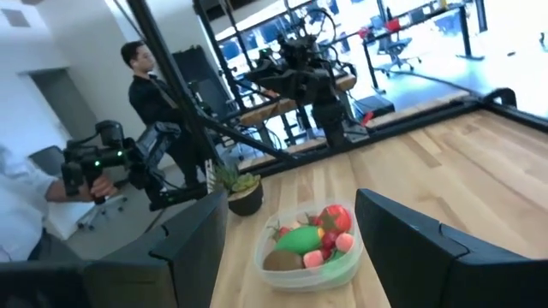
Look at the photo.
Q1. Camera view: the red tomato at column 336, row 217 left or right of the gripper?
A1. Right, I think.

Q2. The red tomato at column 336, row 217: how far in front of the fingers, along the direction the hand points?
A2. The red tomato at column 336, row 217: 28.3 centimetres.

Q3. Up or down relative to the camera picture to get the arm pointing at the red tomato at column 336, row 217?
A3. Down, in the image.

